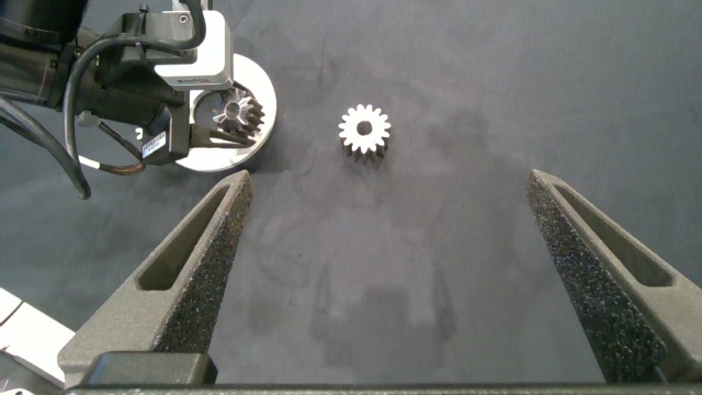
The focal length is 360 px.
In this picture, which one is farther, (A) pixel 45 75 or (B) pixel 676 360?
(A) pixel 45 75

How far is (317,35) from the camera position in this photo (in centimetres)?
40.4

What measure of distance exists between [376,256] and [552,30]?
12.25 inches

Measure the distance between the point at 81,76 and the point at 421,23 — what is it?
32.5 cm

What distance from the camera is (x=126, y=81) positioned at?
253mm

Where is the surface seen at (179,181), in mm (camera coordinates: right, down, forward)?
(-187, -17, 376)

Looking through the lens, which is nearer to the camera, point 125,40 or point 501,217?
point 125,40

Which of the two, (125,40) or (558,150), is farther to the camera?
(558,150)

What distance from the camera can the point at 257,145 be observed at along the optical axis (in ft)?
1.20

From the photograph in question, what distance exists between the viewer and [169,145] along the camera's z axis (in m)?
0.28

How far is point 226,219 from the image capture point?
0.10m

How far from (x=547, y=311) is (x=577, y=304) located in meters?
0.27

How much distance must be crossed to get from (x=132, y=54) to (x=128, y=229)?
0.675ft

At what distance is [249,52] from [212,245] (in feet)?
1.22

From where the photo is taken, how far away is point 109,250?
0.36 m

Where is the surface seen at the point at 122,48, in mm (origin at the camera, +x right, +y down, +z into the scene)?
(-155, -99, 234)

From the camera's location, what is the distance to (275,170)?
14.61 inches

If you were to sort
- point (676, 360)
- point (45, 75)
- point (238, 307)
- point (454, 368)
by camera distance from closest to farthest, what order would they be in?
point (676, 360) < point (45, 75) < point (454, 368) < point (238, 307)

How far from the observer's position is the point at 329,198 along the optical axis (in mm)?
361

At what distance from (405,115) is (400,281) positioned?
0.17m

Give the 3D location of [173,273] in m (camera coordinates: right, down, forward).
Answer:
(-0.045, 0.019, 0.087)

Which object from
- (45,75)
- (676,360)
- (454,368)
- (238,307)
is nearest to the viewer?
(676,360)

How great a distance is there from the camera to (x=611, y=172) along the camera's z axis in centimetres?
34.8
